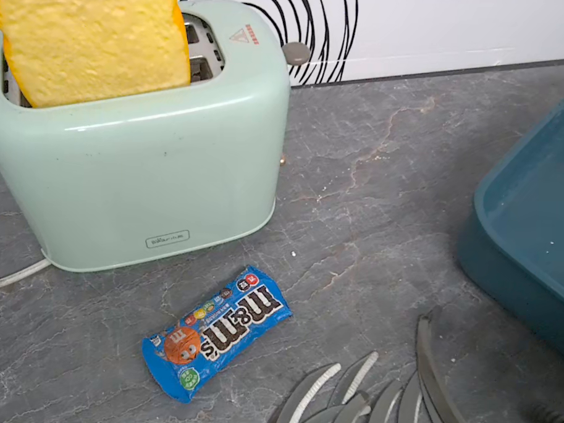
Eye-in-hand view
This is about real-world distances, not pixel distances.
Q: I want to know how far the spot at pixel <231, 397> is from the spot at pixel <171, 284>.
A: 4.4 inches
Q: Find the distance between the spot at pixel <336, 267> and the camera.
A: 16.1 inches
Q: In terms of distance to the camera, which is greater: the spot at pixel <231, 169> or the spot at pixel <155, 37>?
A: The spot at pixel <231, 169>
